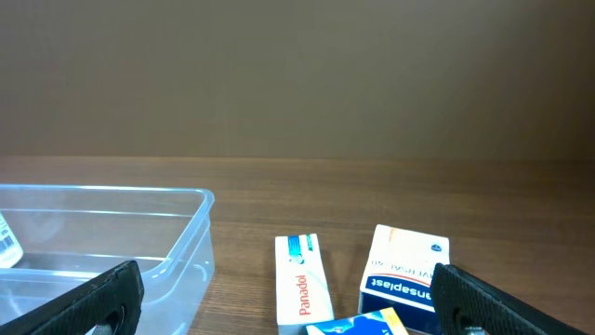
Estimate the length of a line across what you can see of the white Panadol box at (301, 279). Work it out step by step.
True size: about 5.2 cm
Edges: (275, 282), (325, 277)
Size in pixels = sqrt((325 - 275)^2 + (282 - 277)^2) = 50 px
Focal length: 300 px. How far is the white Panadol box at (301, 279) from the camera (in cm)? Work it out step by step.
Distance from the camera = focal length * true size / size in pixels = 300 * 5.2 / 50 = 31.2 cm
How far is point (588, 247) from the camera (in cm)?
37.4
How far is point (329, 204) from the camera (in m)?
0.481
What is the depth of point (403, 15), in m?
0.505
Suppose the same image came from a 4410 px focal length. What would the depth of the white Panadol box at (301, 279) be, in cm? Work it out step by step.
Distance from the camera = focal length * true size / size in pixels = 4410 * 5.2 / 50 = 458.6 cm
